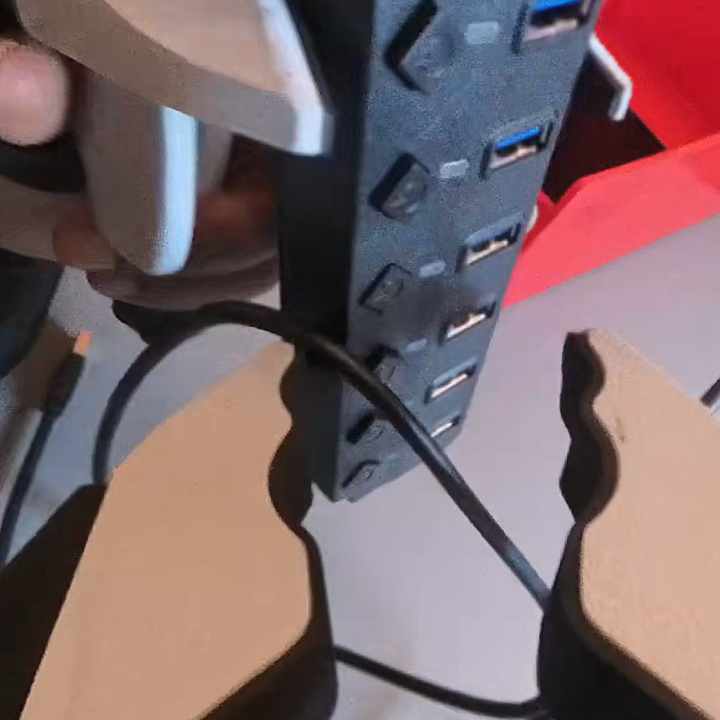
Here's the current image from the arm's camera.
Prompt: the spot at pixel (248, 425) vs the spot at pixel (362, 651), which is further away
Response: The spot at pixel (362, 651)

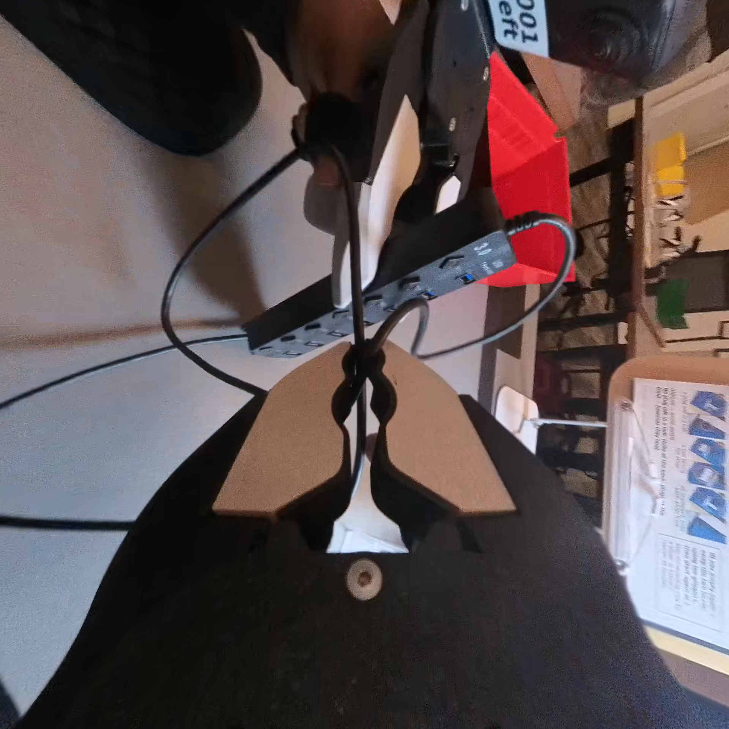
Prompt: the red bin at (524, 177) vs the hub at (434, 272), which is further away
Response: The red bin

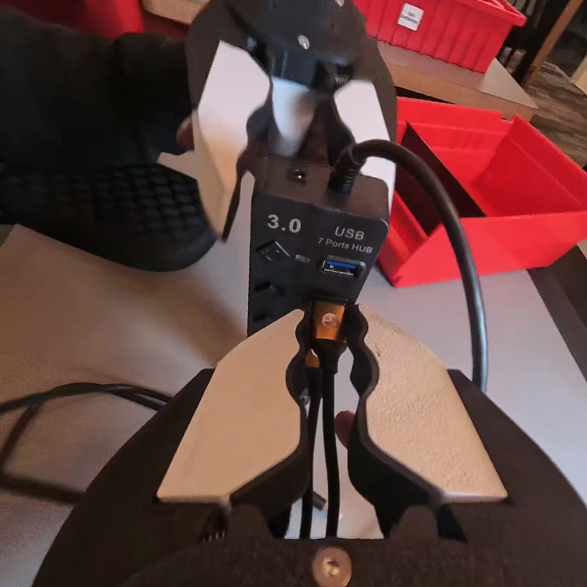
Prompt: the spot at pixel (355, 455) vs the black hub at (313, 246), which is further away
Response: The black hub at (313, 246)

